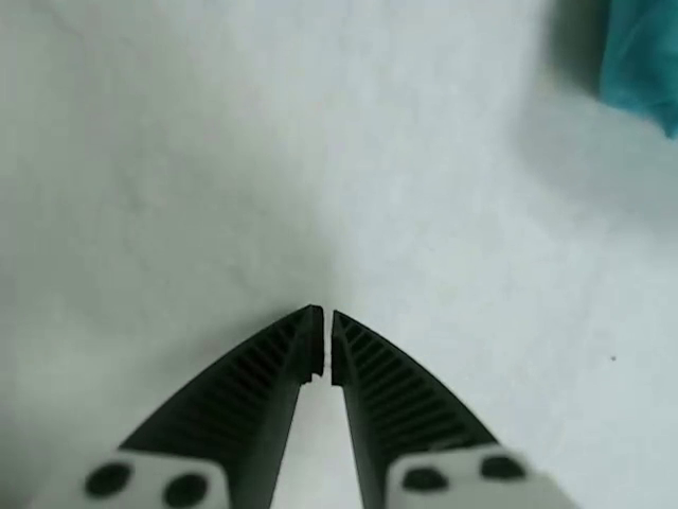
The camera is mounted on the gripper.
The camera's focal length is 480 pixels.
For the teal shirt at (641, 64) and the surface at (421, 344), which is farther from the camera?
the surface at (421, 344)
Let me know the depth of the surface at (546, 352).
about 132 millimetres
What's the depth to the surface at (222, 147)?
about 118 millimetres
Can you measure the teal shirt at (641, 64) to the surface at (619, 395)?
about 89 millimetres
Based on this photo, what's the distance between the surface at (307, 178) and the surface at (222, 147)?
about 22 millimetres
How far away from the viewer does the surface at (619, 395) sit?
about 136 millimetres
